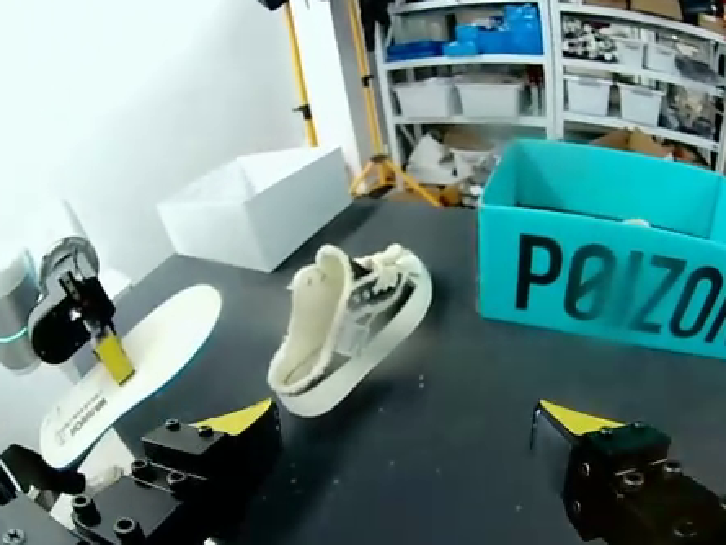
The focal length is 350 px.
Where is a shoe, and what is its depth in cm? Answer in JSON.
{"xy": [358, 309], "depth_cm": 35.5}
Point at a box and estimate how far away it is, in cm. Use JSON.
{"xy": [694, 281], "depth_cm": 26.8}
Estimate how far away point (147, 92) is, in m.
1.097
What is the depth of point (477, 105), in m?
2.002
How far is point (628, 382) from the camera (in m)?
0.312
